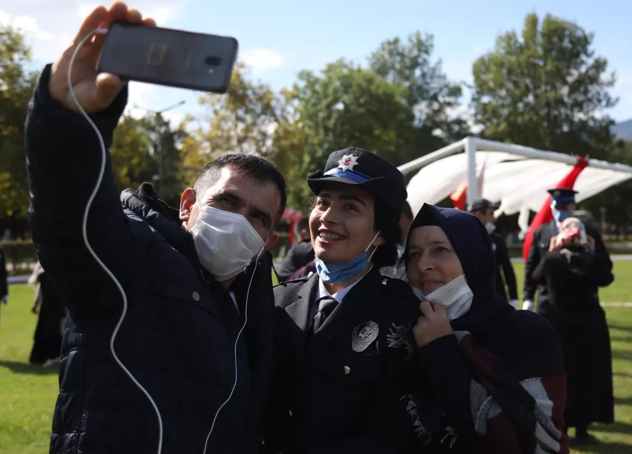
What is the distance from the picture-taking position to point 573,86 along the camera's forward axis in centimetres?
4875

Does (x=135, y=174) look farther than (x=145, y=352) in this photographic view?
Yes

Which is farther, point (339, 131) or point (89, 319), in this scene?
point (339, 131)

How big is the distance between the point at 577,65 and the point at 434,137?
36.6ft

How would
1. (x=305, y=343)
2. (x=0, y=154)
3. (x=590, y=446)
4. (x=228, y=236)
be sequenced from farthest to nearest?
(x=0, y=154)
(x=590, y=446)
(x=305, y=343)
(x=228, y=236)

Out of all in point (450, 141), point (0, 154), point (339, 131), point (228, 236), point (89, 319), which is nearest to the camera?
point (89, 319)

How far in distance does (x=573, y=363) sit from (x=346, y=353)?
5221 mm

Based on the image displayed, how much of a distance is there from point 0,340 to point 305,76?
38510mm

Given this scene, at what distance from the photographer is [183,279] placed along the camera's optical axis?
2090 millimetres

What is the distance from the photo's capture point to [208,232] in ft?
7.73

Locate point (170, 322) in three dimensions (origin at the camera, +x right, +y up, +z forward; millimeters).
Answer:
(-422, -276, 2039)

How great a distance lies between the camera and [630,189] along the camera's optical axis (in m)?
63.7

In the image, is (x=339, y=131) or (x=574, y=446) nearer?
(x=574, y=446)

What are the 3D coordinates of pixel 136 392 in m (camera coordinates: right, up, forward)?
(-0.49, -0.45, 1.92)

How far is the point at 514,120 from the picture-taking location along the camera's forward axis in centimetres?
4853

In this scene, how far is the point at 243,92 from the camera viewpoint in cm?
3136

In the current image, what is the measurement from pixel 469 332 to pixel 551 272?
15.9ft

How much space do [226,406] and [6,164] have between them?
98.8 ft

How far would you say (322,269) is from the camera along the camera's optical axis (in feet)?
9.80

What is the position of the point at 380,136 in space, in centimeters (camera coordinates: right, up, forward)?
(425, 599, 4628)

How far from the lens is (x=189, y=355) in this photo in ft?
6.70

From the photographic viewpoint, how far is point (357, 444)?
244 cm

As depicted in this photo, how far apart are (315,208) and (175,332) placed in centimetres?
119
